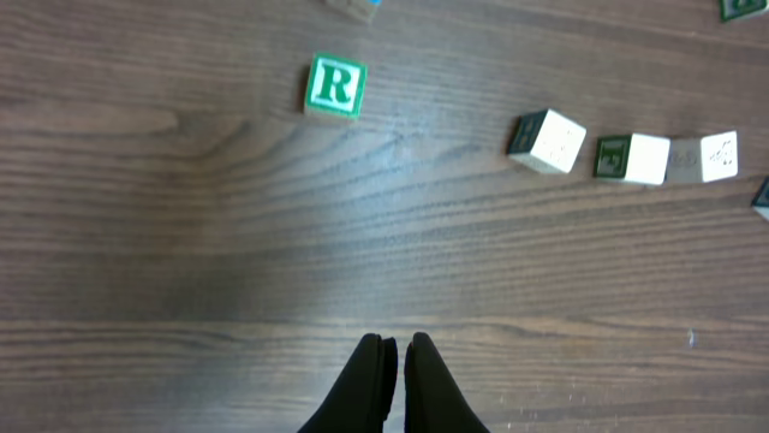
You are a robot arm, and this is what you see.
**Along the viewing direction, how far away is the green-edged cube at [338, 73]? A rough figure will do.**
21cm or so.

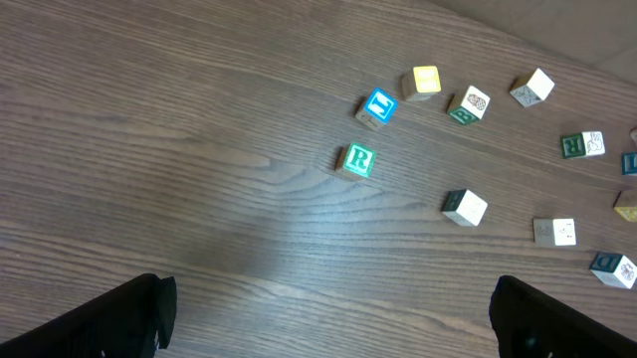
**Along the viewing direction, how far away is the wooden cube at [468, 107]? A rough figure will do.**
37cm or so.

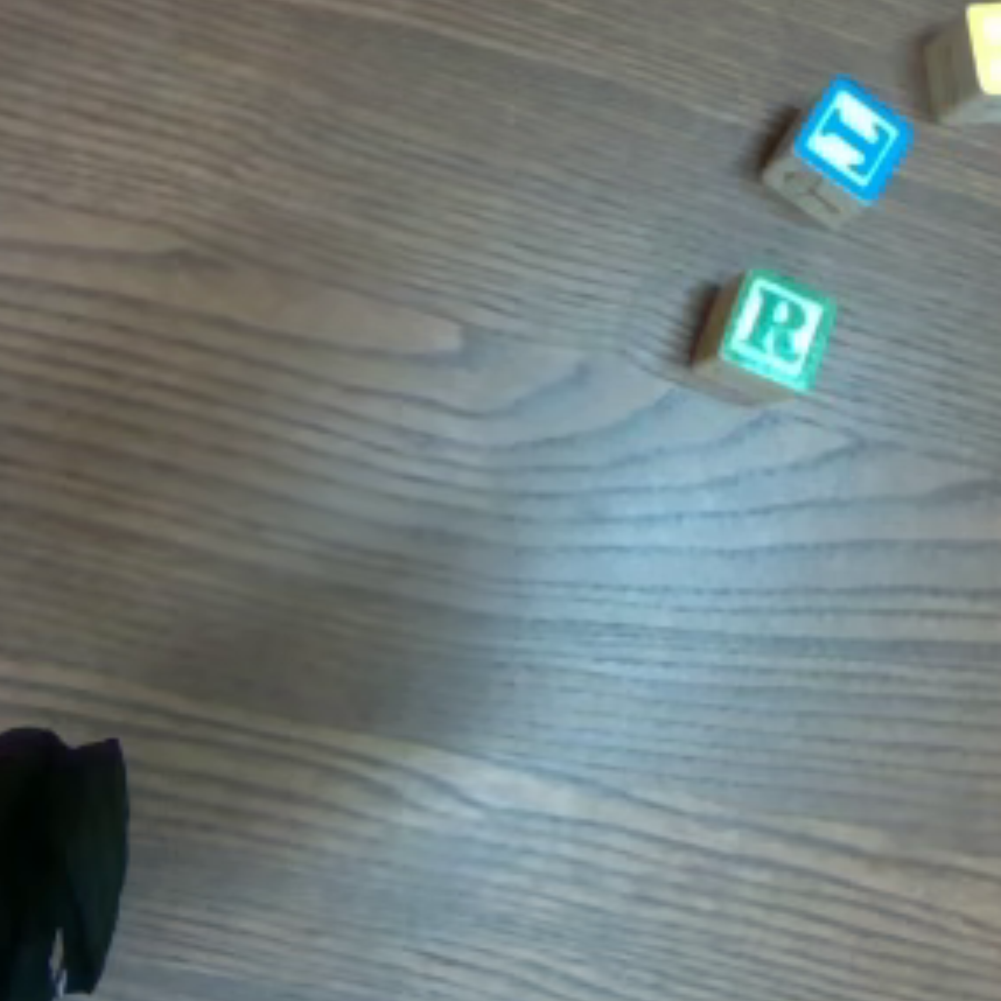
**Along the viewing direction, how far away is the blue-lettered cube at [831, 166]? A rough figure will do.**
34cm or so.

